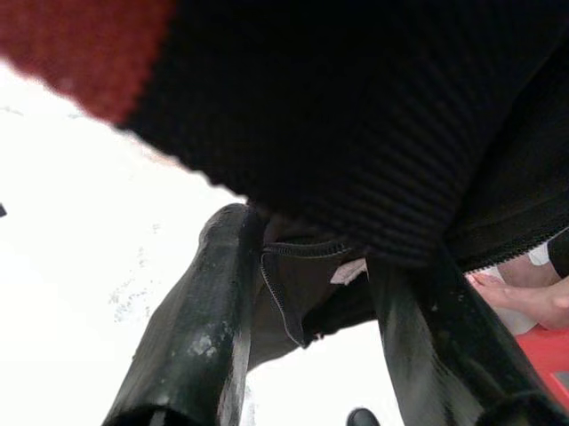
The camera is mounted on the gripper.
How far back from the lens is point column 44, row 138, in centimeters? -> I'd estimate 80 cm.
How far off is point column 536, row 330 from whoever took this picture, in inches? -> Close to 31 in.
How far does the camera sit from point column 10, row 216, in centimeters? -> Around 70 cm.
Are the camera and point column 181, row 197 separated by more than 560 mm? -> yes
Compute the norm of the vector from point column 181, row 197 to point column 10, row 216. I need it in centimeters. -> 33 cm
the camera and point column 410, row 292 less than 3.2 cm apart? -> no
